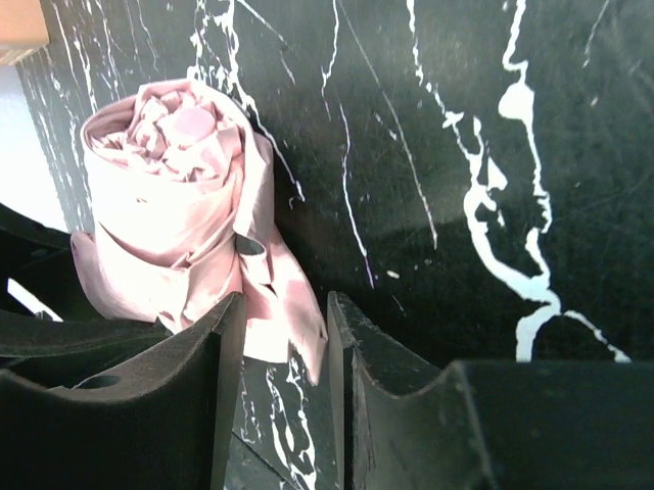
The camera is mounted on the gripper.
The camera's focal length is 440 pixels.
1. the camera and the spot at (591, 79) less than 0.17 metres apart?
yes
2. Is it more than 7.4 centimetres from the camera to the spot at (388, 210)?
yes
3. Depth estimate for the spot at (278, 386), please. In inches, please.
8
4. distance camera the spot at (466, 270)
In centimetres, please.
11
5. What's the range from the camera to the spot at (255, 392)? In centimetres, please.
24
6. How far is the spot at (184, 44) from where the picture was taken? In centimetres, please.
19
